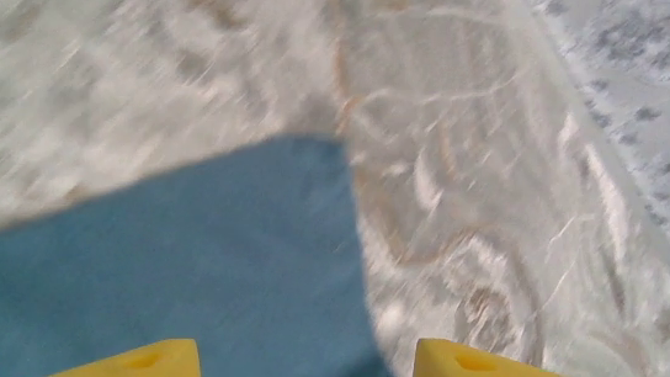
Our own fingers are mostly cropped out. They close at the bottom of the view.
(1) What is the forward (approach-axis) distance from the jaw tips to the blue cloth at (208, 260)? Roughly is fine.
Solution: ~9 cm
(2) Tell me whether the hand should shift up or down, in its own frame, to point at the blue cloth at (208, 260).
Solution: down
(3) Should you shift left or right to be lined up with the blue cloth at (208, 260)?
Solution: left
